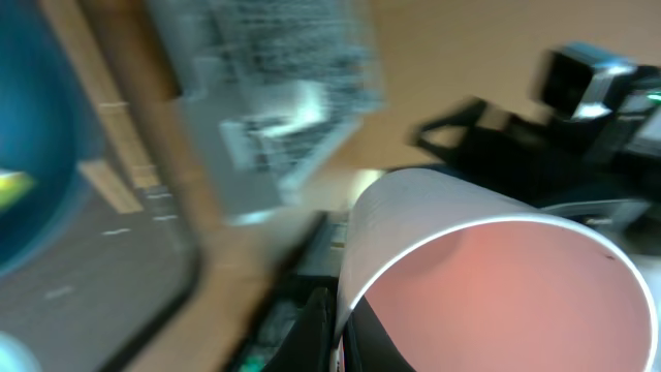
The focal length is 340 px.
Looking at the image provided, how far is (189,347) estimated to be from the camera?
356mm

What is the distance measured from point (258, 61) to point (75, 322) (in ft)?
1.266

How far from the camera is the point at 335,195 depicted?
2.496 feet

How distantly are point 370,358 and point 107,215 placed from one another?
307mm

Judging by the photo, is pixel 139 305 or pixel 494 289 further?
pixel 139 305

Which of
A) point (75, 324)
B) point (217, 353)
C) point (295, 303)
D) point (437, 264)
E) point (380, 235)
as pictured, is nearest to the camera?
point (380, 235)

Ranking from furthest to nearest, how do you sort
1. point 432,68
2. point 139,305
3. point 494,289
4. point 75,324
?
point 432,68
point 139,305
point 75,324
point 494,289

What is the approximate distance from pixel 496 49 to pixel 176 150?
0.705m

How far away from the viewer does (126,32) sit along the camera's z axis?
0.326m

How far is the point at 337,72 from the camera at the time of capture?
72.5 centimetres

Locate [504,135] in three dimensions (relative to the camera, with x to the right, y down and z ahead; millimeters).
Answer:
(142, -42, 277)

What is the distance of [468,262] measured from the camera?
5.37 inches

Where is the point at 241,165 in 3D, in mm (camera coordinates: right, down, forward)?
(-105, -23, 382)

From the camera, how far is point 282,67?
0.545 meters

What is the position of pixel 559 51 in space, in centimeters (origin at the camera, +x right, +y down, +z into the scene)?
(15.7, -9.4, 23.1)

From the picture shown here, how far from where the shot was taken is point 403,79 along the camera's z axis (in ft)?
2.753

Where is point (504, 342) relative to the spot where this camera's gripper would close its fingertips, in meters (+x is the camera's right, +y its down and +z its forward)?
(0.059, 0.020, 0.018)

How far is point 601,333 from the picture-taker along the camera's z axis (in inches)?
3.63

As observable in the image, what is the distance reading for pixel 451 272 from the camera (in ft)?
0.460

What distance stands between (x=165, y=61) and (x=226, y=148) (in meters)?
0.114

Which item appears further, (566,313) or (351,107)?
(351,107)

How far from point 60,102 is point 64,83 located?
0.014 metres

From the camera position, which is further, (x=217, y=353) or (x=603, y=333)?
(x=217, y=353)

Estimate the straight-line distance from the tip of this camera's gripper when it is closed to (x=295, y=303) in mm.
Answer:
411

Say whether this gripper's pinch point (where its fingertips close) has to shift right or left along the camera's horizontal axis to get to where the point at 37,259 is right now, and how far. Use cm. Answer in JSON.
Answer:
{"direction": "left", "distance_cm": 21.5}

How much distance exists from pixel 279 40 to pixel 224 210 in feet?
0.971

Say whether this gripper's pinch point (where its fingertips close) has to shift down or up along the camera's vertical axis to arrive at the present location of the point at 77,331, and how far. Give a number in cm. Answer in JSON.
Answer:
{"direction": "down", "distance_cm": 8.0}
